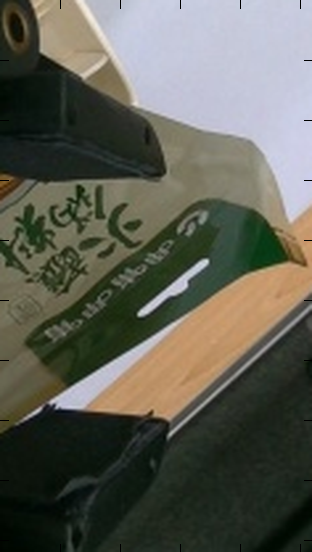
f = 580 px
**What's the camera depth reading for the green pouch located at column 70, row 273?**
7.6 inches.

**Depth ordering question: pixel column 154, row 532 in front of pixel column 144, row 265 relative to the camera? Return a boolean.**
False

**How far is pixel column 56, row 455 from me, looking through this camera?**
3.4 inches.

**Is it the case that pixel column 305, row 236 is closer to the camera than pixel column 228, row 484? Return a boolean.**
True

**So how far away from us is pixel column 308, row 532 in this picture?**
68.1 inches.

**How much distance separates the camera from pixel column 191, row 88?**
12.2 inches.

